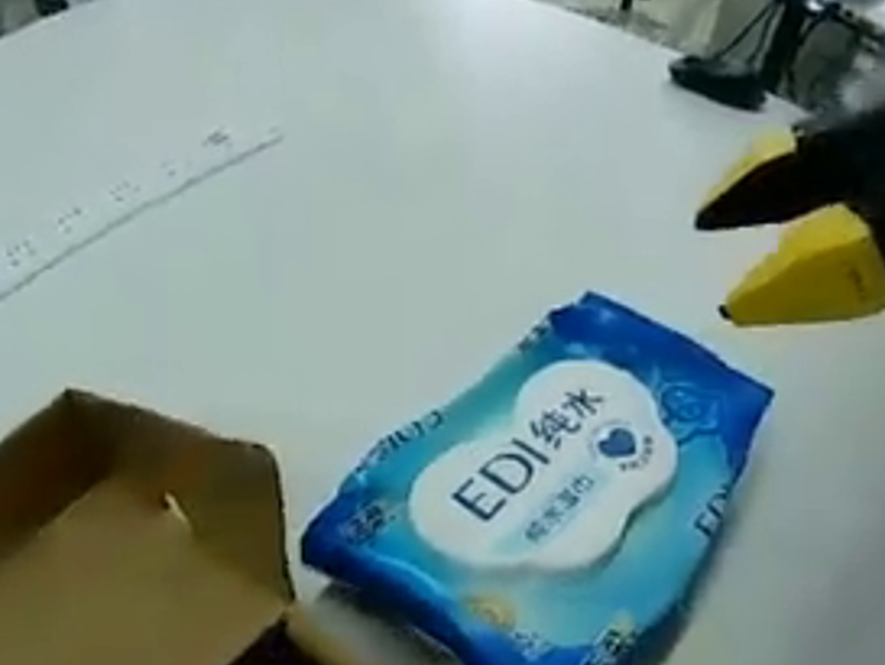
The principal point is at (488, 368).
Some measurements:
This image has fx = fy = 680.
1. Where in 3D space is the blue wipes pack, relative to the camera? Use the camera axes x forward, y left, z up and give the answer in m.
(0.239, -0.016, -0.026)
